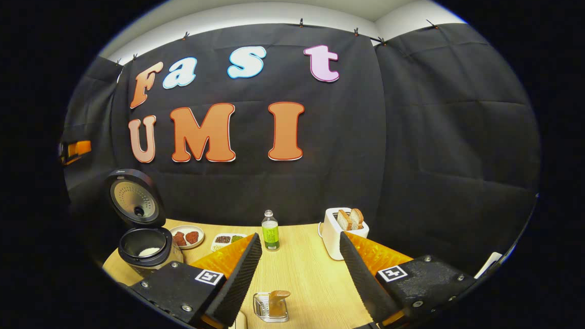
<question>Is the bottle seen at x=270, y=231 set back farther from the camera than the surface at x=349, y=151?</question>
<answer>No.</answer>
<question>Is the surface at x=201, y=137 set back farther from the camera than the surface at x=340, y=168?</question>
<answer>No.</answer>
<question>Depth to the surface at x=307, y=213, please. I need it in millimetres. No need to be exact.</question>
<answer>826 mm.</answer>
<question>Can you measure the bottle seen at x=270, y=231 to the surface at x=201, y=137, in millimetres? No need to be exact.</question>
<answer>571 mm.</answer>
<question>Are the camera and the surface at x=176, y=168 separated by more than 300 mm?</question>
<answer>Yes.</answer>
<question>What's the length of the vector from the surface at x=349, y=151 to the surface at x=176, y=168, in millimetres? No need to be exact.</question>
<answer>913 mm.</answer>
